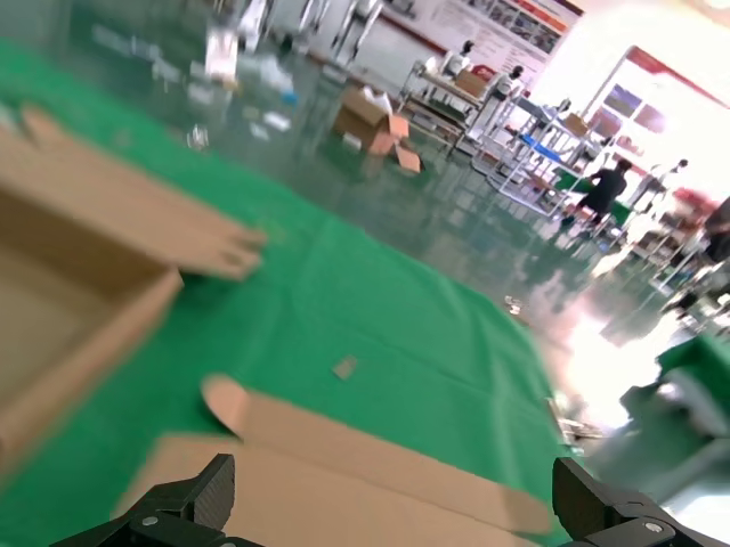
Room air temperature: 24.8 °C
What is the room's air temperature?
24.8 °C
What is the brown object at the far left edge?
Box
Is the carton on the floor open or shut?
Open
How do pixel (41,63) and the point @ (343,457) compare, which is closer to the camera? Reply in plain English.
Out of pixel (41,63) and the point @ (343,457), closest to the camera is the point @ (343,457).
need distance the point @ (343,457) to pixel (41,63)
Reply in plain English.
The segment joining the point @ (343,457) and pixel (41,63) has a length of 71 centimetres.
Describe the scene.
A tilted, slightly blurry view shows a table covered in green cloth with cardboard on it, and two black gripper fingers at the bottom edge. Beyond it is a large room with a shiny green floor, some litter and a cardboard box. Workstations, a few seated people and wall posters are in the bright background.
